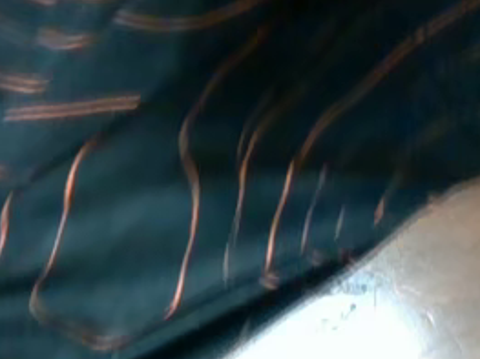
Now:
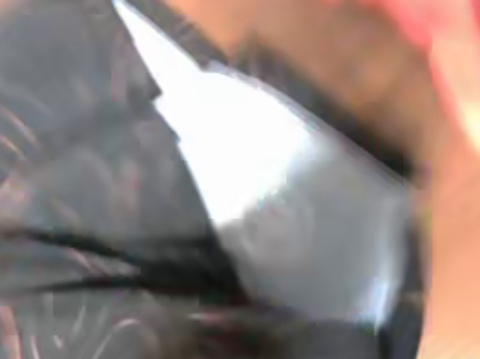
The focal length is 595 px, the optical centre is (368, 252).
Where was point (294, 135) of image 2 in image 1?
out of view
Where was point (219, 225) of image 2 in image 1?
out of view
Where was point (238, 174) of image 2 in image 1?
out of view
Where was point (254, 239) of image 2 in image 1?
out of view
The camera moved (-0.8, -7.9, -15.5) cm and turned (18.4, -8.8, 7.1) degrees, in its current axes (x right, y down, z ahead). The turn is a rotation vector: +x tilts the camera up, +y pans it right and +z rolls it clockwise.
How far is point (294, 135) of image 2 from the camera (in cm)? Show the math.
Match in image 1: out of view, so can't triangulate
Depth ≈ 30.3 cm
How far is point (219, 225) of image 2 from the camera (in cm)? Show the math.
Match in image 1: out of view, so can't triangulate
Depth ≈ 31.3 cm
